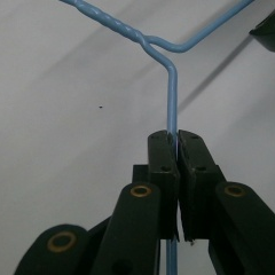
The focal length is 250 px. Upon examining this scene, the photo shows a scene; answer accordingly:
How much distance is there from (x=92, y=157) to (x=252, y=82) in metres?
0.115

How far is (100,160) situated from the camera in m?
0.154

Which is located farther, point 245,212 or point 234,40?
point 234,40

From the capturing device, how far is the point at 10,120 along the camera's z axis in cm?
16.8

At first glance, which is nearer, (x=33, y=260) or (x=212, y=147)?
(x=33, y=260)

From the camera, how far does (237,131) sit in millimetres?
152

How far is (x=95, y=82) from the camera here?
0.172 meters

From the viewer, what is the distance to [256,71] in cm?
16.4

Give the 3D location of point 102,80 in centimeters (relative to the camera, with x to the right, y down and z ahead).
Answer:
(-2.4, -3.9, 17.2)

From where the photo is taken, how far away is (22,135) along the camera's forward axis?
16.4 centimetres

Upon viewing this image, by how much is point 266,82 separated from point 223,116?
0.038 m

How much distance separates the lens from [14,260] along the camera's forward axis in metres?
0.140

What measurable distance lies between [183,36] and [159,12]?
0.094 feet

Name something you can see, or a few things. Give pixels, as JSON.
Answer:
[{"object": "wire", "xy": [173, 96]}]

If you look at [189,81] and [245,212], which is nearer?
[245,212]

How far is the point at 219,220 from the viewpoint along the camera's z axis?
0.200 feet

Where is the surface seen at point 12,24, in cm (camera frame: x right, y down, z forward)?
(-9.8, -8.8, 19.6)

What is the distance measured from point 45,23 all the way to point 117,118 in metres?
0.101
